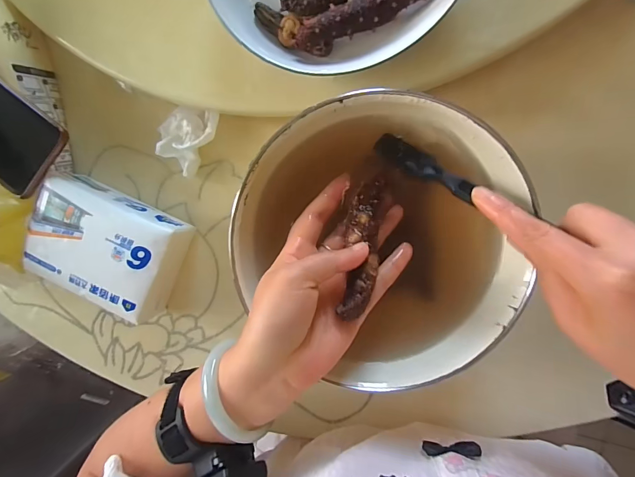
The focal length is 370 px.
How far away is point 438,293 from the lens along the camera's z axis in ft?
1.00

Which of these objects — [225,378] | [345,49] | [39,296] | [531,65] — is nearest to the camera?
[225,378]

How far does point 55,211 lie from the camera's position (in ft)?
0.96

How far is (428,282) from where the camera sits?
1.018ft

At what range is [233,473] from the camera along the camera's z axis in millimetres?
247

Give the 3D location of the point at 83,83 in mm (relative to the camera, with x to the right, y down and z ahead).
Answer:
(-254, -168, 369)

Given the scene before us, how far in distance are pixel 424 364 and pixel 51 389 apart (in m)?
1.16

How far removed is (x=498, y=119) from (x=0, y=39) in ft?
1.39

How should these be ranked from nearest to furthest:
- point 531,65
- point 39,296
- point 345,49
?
point 345,49 → point 531,65 → point 39,296

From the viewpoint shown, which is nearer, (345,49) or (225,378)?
(225,378)

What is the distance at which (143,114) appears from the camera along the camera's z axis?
428 mm

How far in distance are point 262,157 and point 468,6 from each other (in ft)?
0.61

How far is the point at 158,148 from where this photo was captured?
317mm

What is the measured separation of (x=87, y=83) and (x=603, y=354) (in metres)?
0.49

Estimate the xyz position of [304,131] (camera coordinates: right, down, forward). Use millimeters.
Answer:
(-10, -76, 259)

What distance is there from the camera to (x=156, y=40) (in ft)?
0.96

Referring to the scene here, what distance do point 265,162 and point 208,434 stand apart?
7.89 inches

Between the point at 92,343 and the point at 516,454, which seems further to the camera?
the point at 92,343

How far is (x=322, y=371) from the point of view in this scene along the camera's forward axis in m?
0.24

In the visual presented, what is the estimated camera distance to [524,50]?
1.037 feet

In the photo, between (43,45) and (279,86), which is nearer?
(279,86)

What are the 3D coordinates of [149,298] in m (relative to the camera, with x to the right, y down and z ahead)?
(-0.150, 0.053, 0.309)

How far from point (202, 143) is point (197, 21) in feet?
0.31
